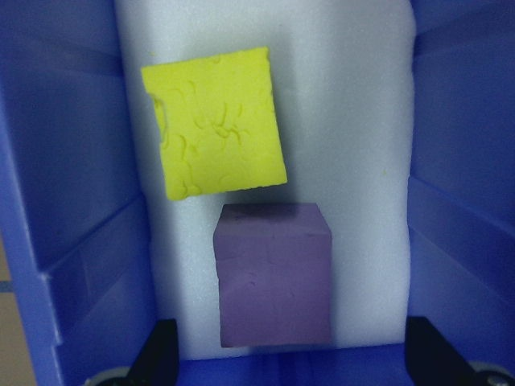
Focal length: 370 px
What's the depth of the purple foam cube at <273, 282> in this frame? about 18.9 cm
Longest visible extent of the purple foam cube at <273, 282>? about 8.2 cm
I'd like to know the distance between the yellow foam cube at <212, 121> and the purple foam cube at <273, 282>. about 8.6 cm
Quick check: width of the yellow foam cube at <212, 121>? about 5.6 cm
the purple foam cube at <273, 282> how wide about 5.8 cm
